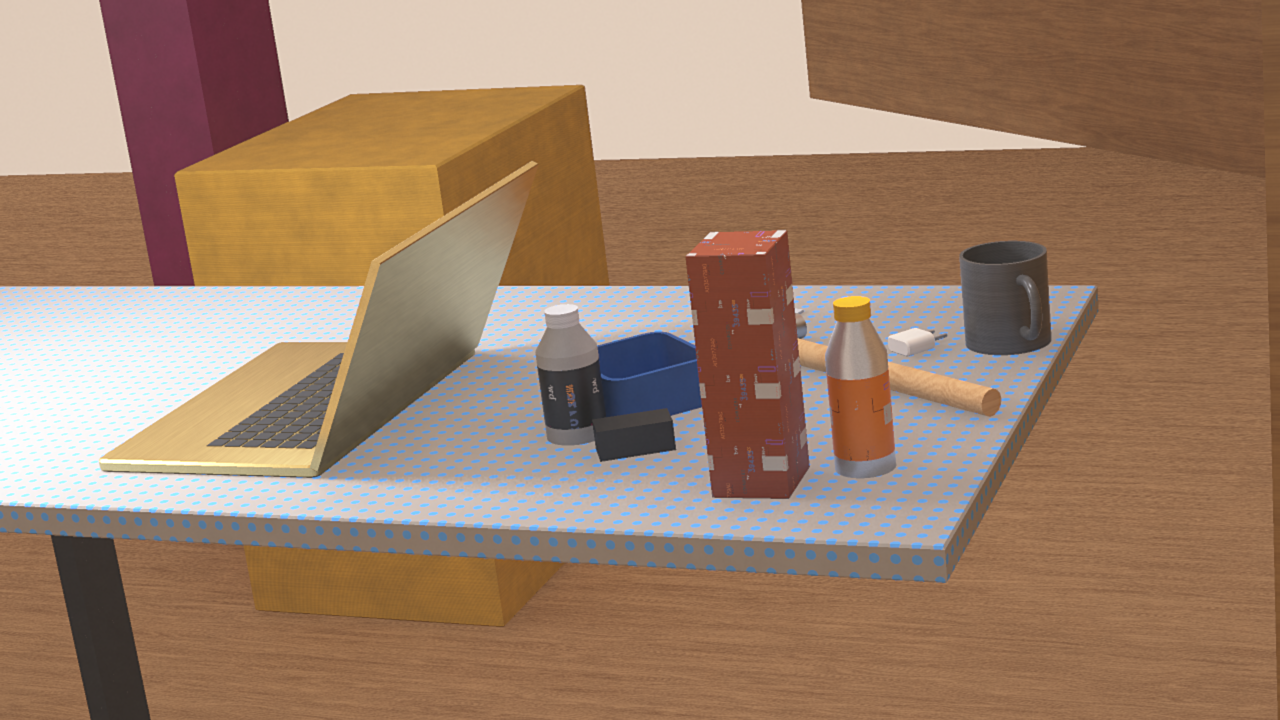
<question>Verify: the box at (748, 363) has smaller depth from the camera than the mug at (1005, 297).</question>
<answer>yes</answer>
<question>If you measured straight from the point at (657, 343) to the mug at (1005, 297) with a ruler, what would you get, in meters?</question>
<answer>0.33 metres</answer>
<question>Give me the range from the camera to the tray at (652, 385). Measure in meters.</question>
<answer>1.89 metres</answer>
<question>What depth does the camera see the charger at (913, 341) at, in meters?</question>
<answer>1.99 metres</answer>
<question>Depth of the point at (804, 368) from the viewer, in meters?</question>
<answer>2.00 metres</answer>
